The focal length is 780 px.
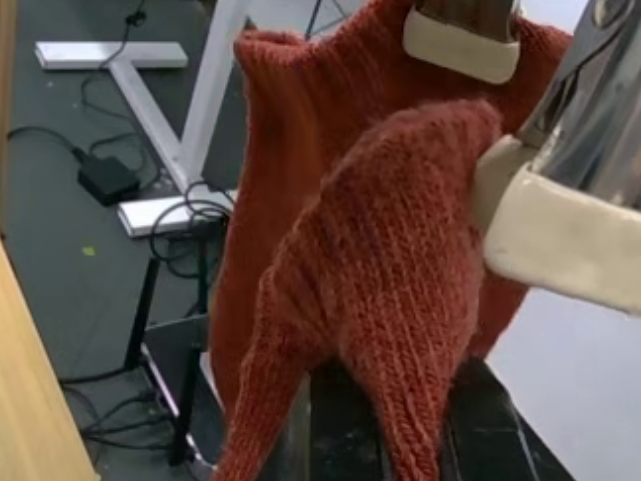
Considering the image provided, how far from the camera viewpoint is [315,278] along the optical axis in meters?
0.08

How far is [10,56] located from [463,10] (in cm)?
34.8

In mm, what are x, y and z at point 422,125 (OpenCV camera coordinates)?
(11, -13, 86)

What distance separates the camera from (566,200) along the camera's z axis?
0.264 feet

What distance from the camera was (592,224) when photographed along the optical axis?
8.1 centimetres

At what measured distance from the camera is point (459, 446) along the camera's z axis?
6.7 centimetres

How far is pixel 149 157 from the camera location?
1375 mm

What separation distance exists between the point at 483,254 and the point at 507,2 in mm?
67

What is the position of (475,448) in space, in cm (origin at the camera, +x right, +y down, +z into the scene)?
(1.4, 1.8, 6.7)

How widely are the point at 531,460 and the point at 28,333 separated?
0.802 ft

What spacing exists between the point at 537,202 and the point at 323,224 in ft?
0.07

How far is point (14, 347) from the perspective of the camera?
10.62 inches

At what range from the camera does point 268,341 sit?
9.0 cm

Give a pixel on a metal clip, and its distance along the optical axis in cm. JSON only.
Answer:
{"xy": [578, 220], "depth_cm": 8.1}

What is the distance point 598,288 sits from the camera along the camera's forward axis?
3.26 inches
